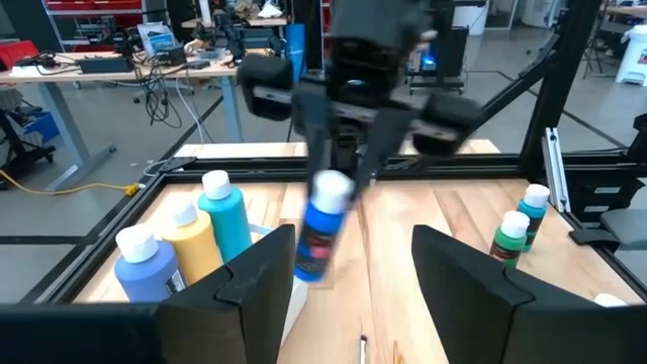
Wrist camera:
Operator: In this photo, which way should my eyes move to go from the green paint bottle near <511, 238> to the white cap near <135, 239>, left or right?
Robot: Left.
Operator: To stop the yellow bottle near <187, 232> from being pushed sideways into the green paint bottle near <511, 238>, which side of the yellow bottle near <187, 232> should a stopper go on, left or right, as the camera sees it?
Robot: Right.
